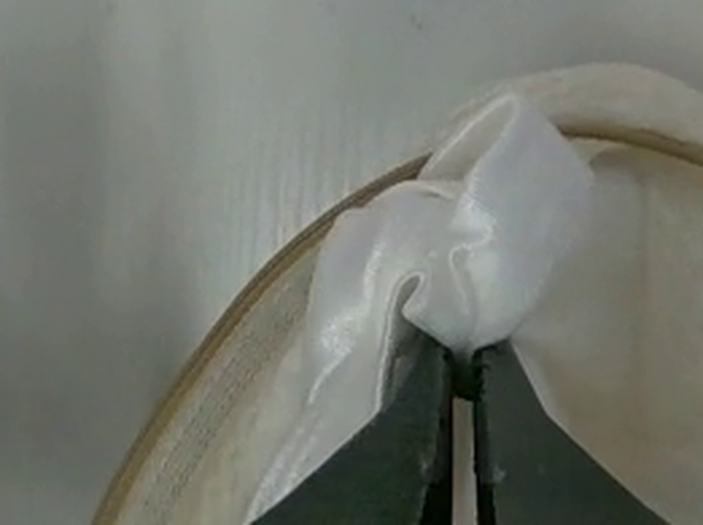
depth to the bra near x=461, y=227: 0.146 m
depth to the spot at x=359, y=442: 0.104 m
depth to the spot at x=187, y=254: 0.247 m
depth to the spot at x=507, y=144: 0.150 m
